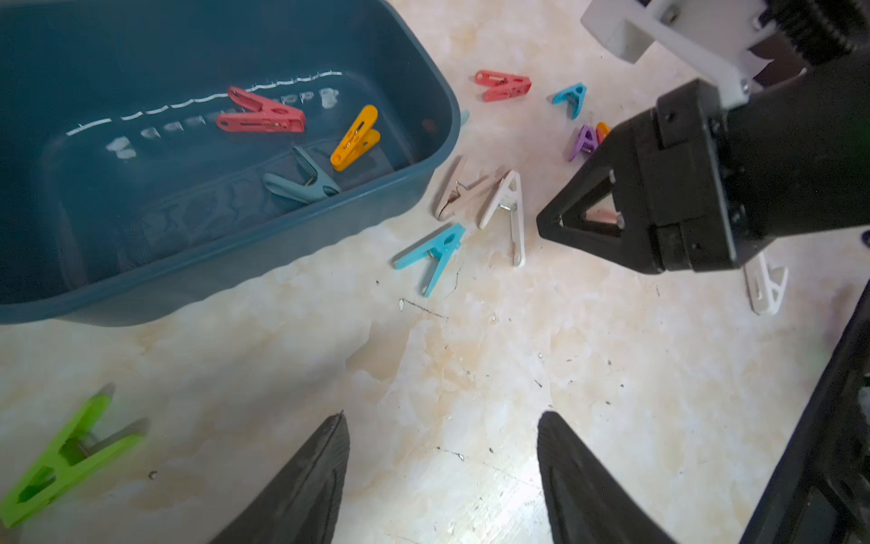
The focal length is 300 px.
need the TCP aimed at the storage box at column 235, row 268, camera frame up or down?
Answer: up
Could you tell me how far to the left or right the storage box at column 235, row 268 is from the fingers, in mm? No need to be exact.
Answer: 105 millimetres to the left
How deep is the storage box at column 235, row 268 relative to the fingertips, in the gripper's pointing direction, in mm? No need to be exact.
Answer: 78 millimetres
